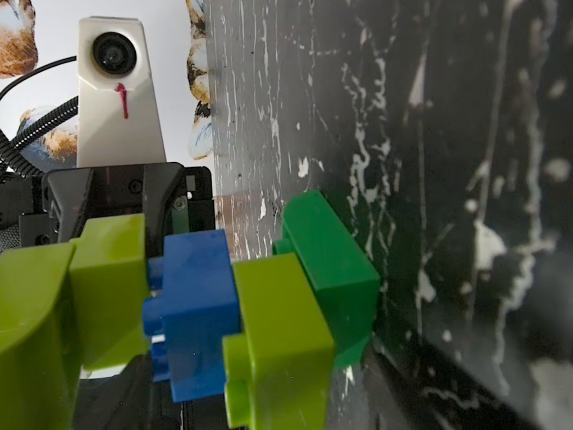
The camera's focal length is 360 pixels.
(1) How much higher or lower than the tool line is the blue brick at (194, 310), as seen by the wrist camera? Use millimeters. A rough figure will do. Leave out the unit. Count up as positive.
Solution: 23
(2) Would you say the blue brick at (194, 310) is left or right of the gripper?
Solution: left
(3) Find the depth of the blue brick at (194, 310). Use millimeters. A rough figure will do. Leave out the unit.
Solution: 83
